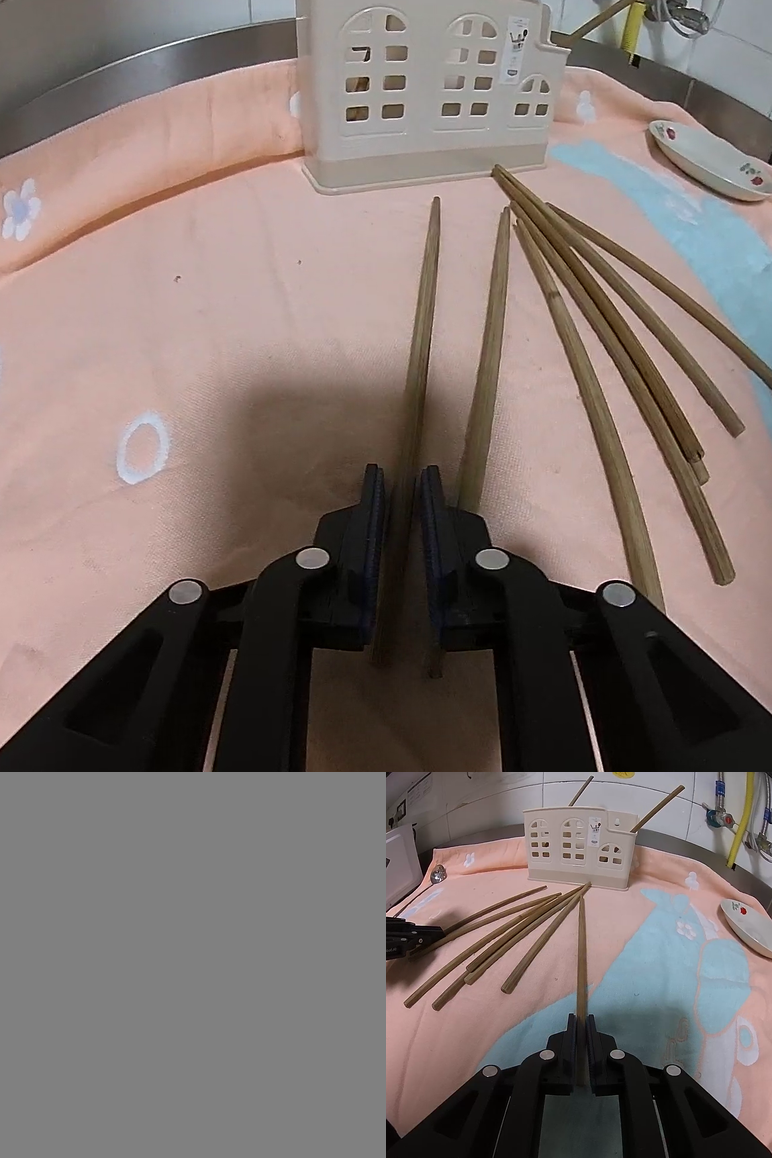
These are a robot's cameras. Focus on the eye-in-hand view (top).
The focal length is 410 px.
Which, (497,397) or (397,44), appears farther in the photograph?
(397,44)

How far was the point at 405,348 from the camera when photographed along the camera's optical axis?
0.534ft

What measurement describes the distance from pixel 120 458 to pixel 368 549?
10.5cm

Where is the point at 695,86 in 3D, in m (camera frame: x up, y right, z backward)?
(0.464, 0.477, -0.374)

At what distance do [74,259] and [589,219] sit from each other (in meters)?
0.349

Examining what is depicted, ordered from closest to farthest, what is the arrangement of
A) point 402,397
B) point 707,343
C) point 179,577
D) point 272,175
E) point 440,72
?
point 179,577
point 402,397
point 707,343
point 440,72
point 272,175

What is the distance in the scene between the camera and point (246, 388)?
0.150m

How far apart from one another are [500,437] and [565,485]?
1.10 inches

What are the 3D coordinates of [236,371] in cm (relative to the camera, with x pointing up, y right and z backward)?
(0.6, -5.9, -15.5)

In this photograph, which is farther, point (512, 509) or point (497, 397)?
point (497, 397)

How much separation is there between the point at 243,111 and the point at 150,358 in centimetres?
20.0

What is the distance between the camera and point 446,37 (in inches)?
6.92

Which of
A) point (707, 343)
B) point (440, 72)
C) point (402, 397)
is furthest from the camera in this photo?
point (440, 72)

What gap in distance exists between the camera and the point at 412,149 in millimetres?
236

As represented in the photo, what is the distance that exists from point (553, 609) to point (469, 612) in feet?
0.051

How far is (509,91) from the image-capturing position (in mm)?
219

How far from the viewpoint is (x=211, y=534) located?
4.55 inches

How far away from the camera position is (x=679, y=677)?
43mm

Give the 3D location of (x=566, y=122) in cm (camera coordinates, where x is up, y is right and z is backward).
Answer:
(29.5, 20.1, -36.3)

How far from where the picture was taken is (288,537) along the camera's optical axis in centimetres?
11.6

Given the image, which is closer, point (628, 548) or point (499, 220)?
point (628, 548)

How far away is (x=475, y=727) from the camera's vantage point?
0.082 m

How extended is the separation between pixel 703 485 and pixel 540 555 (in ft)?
0.255
